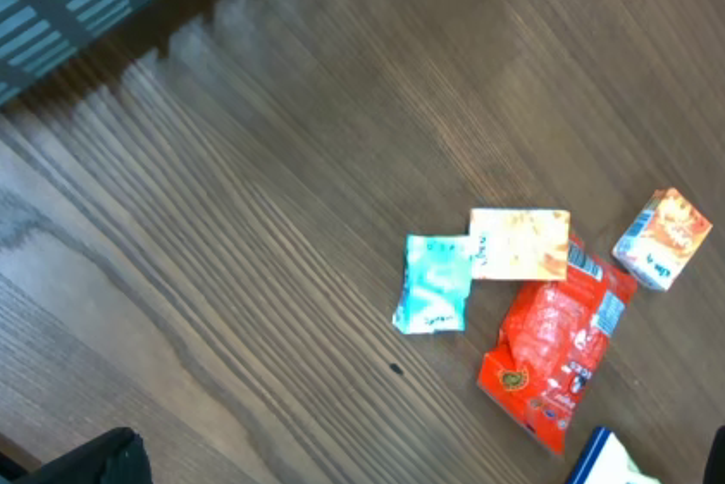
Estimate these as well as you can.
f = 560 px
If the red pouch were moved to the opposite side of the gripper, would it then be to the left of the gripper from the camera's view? yes
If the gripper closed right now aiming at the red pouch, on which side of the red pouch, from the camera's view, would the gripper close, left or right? left
